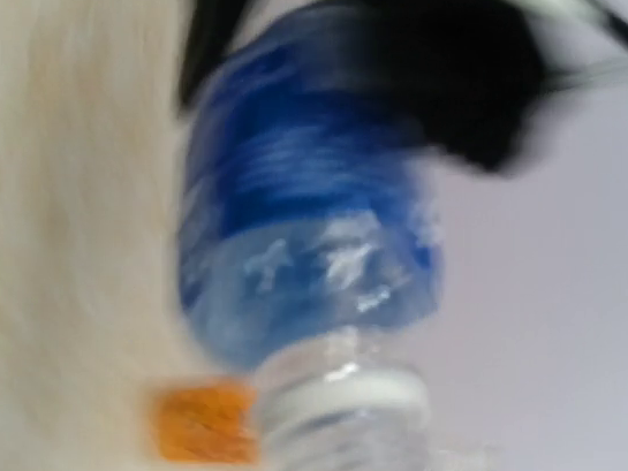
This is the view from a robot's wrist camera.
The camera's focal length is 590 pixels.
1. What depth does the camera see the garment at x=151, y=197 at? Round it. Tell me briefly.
No garment in view, so I can't say.
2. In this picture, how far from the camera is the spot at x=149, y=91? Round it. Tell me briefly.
Roughly 45 cm.
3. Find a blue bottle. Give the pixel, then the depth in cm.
x=299, y=218, 11 cm
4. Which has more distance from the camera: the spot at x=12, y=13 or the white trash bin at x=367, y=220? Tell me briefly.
I can't see the white trash bin here.
